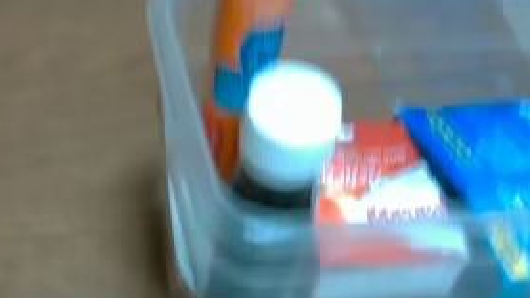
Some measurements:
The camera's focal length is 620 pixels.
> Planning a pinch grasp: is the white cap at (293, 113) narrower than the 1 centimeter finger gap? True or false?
false
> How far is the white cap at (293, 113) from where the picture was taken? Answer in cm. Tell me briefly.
Estimated at 18.5 centimeters.
